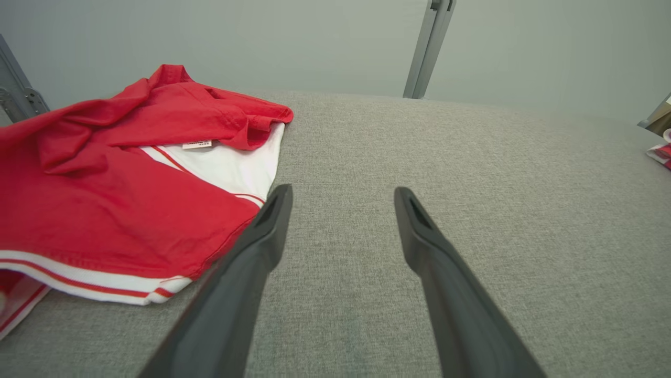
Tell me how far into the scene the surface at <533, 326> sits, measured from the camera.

14.9 centimetres

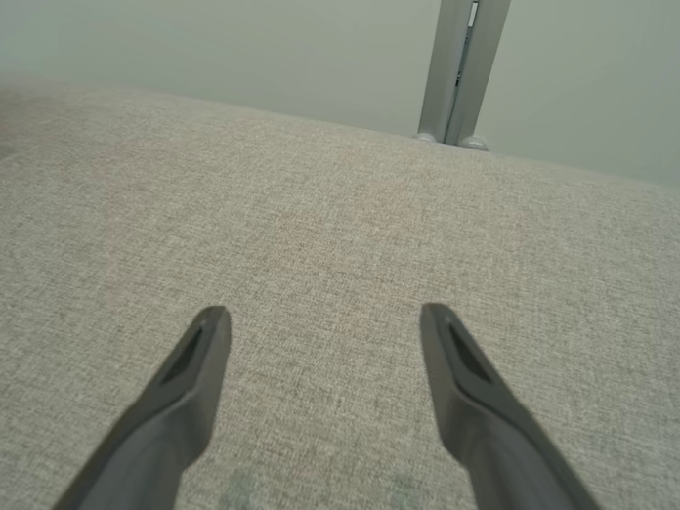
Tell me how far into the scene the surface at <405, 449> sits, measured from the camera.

13.4 centimetres

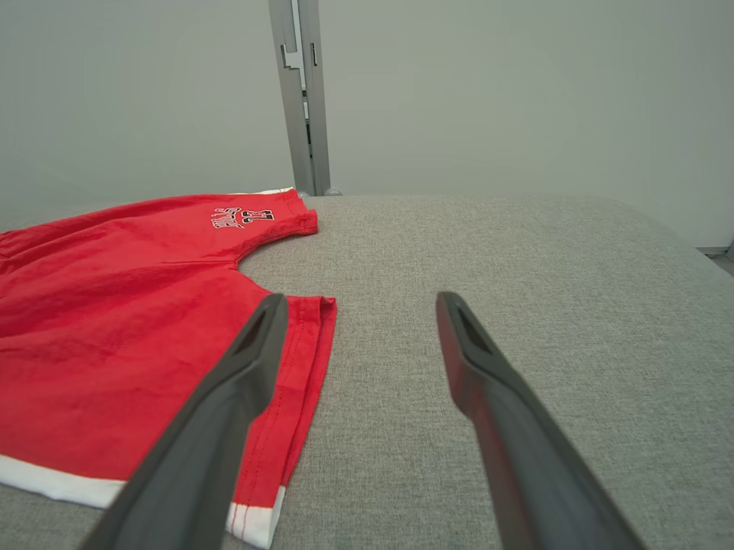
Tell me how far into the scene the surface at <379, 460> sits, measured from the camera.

17.6 centimetres

